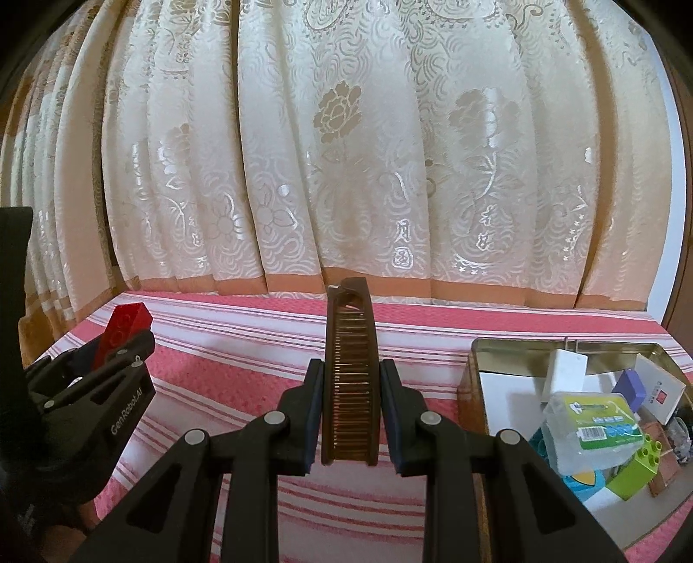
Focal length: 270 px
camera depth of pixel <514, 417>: 17.0 centimeters.
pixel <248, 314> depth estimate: 35.3 centimeters.
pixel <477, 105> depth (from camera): 23.4 centimeters.
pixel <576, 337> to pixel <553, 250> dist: 13.3 centimeters.
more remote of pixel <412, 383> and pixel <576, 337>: Pixel <576, 337>.
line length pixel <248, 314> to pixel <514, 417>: 33.8 centimeters.
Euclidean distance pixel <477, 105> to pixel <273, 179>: 27.6 centimeters.
